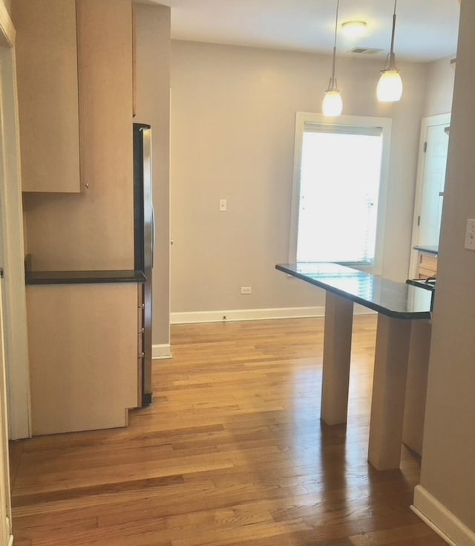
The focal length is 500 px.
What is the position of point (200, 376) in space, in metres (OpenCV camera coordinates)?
(-0.27, 0.75, 3.69)

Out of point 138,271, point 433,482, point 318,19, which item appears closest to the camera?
point 433,482

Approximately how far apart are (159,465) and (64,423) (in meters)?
0.66

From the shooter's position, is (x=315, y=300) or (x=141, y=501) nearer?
(x=141, y=501)

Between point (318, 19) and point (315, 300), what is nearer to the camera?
point (318, 19)

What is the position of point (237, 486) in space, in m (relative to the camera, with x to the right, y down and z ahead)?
(0.00, 0.99, 2.35)

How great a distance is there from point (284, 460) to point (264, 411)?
0.58 metres

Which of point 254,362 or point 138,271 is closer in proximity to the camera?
point 138,271

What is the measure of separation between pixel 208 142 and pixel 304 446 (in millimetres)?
3086

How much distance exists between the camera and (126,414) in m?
2.92

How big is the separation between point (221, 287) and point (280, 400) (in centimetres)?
196

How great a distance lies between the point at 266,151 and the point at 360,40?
4.24 ft

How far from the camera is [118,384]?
2893 mm

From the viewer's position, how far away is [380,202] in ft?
17.8

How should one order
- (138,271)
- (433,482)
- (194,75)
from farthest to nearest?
(194,75)
(138,271)
(433,482)

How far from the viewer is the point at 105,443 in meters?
2.73

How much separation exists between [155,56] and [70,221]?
156 cm

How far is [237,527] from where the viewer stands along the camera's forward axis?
2064mm

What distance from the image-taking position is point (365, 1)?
3547 millimetres

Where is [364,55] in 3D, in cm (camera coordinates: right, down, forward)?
(125, -214, 497)

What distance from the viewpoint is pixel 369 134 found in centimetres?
530

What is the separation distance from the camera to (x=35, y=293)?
2.70 meters

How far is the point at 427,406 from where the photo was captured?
215 centimetres
